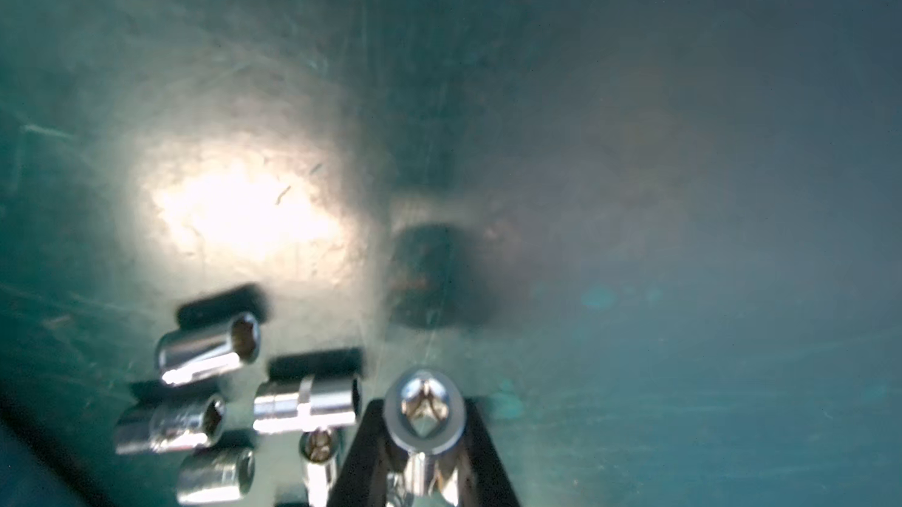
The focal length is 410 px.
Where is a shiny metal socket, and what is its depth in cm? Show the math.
Location: (205, 352)
Edges: (203, 327), (216, 375)
Apparent size = sqrt((216 - 203)^2 + (375 - 327)^2) = 50 px
Actual size ≈ 1.0 cm
Depth = focal length * actual size / apparent size = 410 * 1.0 / 50 = 8.2 cm
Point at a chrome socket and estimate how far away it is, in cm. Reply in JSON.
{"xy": [217, 471], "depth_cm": 12.0}
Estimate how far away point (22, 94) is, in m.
0.069
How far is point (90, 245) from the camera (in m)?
0.086
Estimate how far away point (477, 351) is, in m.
0.106
